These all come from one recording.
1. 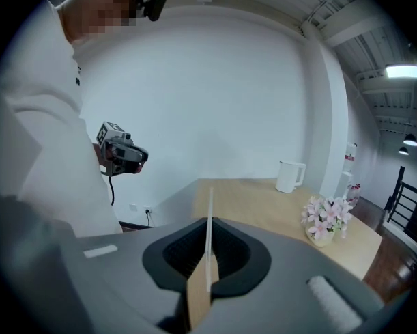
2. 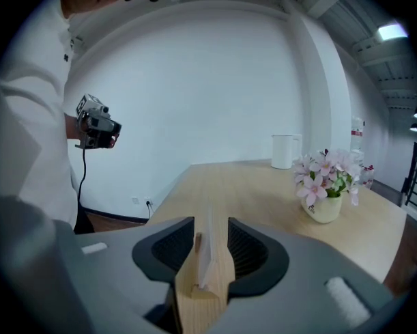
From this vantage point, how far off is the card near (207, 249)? 18.4 cm
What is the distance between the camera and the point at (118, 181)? 103.8 cm
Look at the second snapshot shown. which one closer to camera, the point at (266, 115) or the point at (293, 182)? The point at (293, 182)
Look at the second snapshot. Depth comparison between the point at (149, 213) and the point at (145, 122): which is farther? The point at (149, 213)
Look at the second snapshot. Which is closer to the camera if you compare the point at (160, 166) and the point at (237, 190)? The point at (237, 190)
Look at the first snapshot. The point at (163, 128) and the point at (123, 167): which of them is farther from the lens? The point at (163, 128)
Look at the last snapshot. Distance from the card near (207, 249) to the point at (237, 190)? 27.3 cm
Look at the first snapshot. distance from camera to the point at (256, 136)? 85.2 cm
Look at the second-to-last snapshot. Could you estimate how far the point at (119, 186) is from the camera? 94.4 cm
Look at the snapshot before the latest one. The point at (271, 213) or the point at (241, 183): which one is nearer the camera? The point at (271, 213)
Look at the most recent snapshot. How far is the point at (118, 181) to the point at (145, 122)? 81.9 cm
